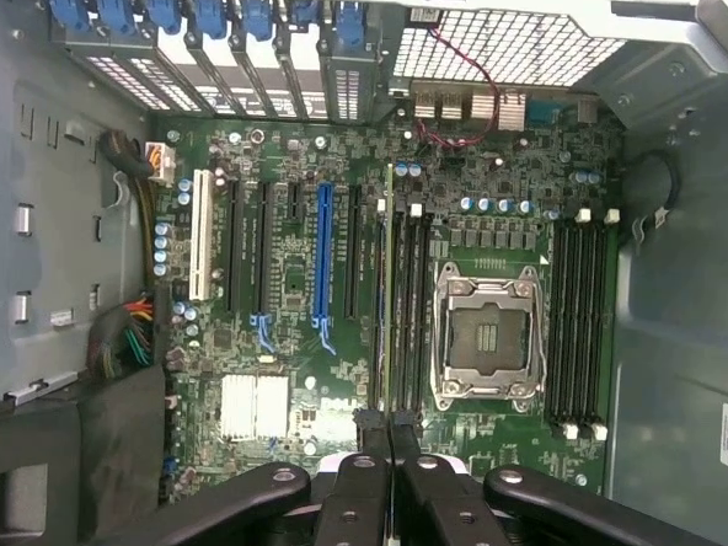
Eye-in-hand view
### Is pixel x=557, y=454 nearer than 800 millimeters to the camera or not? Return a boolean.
True

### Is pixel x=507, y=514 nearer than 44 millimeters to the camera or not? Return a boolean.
False

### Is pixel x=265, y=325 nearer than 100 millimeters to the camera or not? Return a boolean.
False

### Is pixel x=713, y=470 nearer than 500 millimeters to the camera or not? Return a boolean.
True

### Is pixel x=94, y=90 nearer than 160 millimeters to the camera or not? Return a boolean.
False

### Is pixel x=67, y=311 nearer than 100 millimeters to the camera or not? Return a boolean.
False

